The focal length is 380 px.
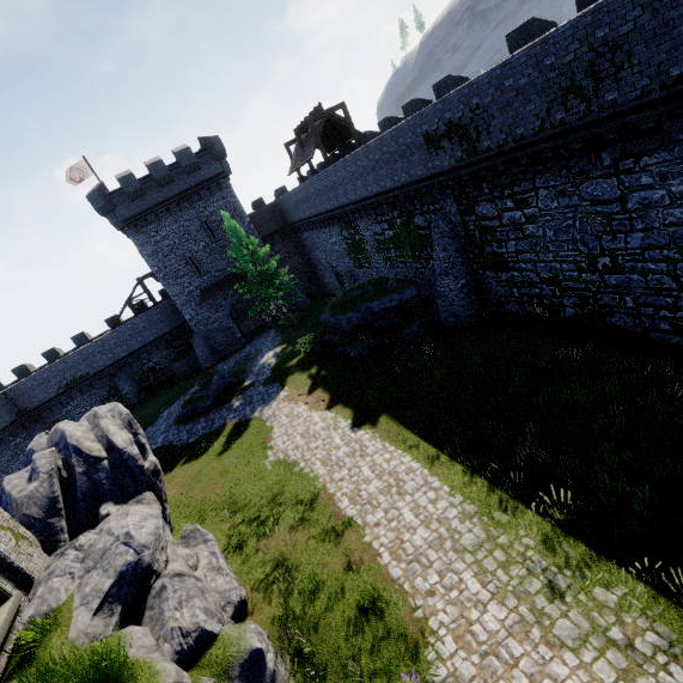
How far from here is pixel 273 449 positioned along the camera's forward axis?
59.6 feet

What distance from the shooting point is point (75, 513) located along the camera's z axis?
11.7 metres

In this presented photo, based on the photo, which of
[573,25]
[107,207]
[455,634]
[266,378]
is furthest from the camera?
[107,207]

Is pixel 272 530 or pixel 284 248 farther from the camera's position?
pixel 284 248

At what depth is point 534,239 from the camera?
51.8ft

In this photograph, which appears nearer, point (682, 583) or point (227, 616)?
point (682, 583)

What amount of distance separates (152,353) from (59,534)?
29906 millimetres

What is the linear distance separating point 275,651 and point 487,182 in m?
17.4

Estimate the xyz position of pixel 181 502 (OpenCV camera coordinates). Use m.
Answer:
(-7.14, 7.20, 16.65)

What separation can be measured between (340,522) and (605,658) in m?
7.38

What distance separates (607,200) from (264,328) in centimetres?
3105

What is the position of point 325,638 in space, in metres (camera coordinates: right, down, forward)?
(-0.39, 7.36, 9.17)

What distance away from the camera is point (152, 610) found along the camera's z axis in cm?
870

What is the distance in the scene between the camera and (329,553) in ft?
37.3

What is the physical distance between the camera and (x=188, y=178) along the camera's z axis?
33.3 metres

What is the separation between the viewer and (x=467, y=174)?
54.2 ft

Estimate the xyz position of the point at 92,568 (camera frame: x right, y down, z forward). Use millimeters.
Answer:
(-6164, 5629, 9177)

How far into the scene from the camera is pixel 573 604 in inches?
306

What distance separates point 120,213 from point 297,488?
28.7m

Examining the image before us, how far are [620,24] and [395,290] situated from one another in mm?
14289

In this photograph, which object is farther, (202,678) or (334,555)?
(334,555)

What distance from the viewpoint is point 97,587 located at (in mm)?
8644

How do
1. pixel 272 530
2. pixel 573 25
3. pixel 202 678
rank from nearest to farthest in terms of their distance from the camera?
1. pixel 202 678
2. pixel 573 25
3. pixel 272 530
